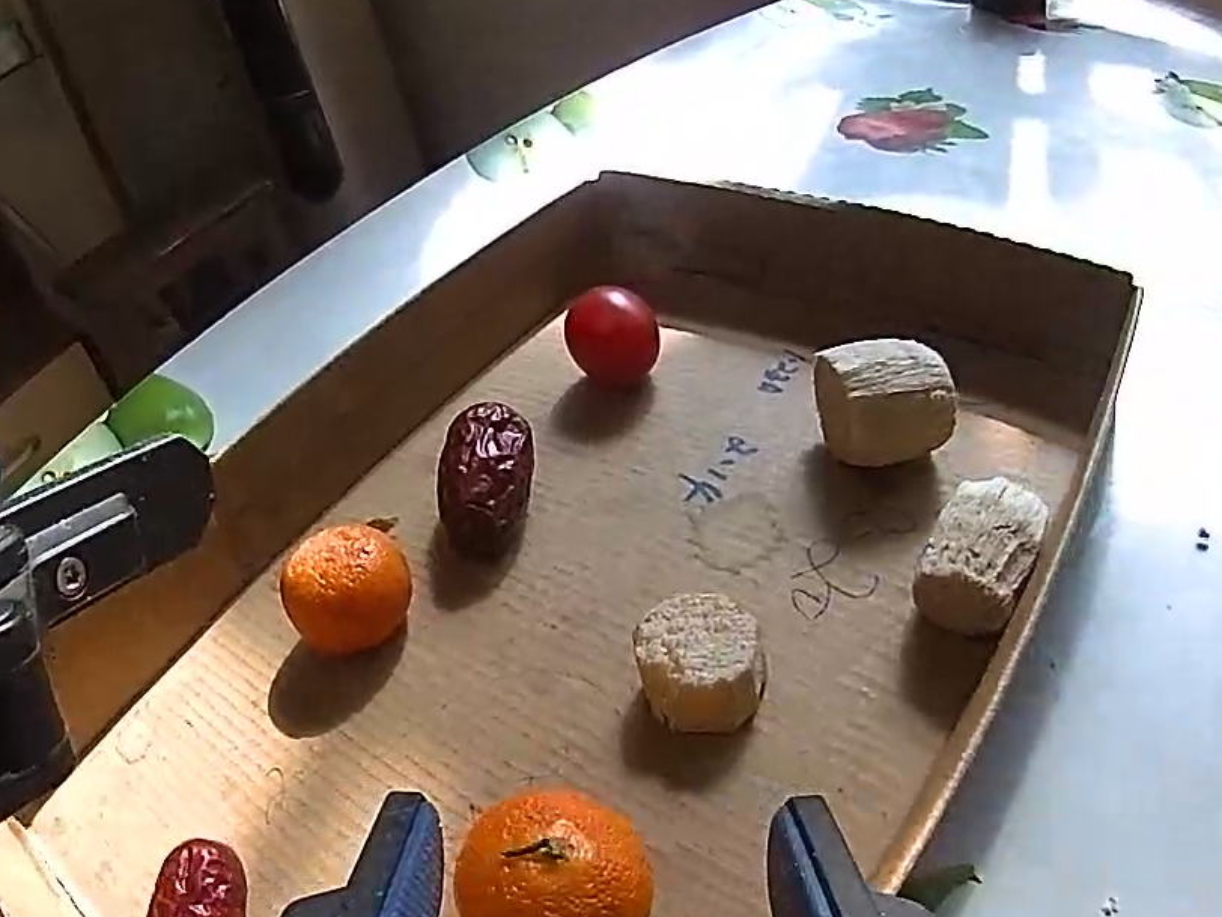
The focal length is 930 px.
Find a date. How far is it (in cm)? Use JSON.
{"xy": [491, 450], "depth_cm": 24.2}
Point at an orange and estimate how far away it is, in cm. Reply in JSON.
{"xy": [550, 871], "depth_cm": 15.4}
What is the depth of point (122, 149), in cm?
160.9
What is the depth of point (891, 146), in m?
0.383
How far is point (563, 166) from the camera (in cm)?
40.5
